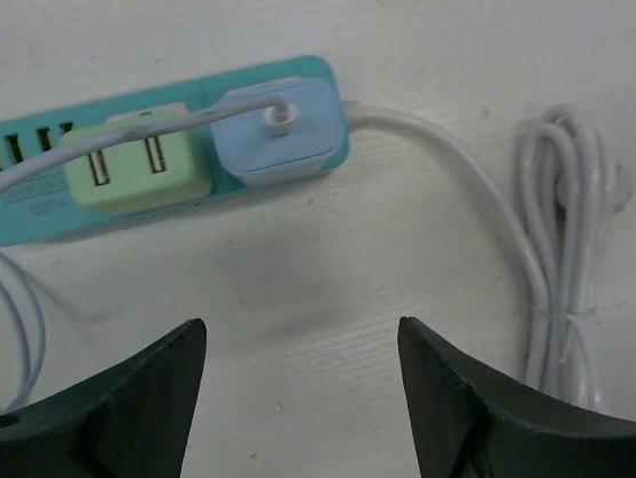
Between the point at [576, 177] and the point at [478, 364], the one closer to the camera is the point at [478, 364].
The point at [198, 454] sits 22.5 cm from the camera.
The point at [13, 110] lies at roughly 20.9 cm from the camera.
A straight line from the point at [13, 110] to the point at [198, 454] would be 18.7 cm long.
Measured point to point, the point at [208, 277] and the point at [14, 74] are 12.8 cm apart.
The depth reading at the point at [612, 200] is 21.0 cm.
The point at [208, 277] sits 22.1 cm from the camera.
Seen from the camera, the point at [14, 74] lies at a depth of 20.8 cm.
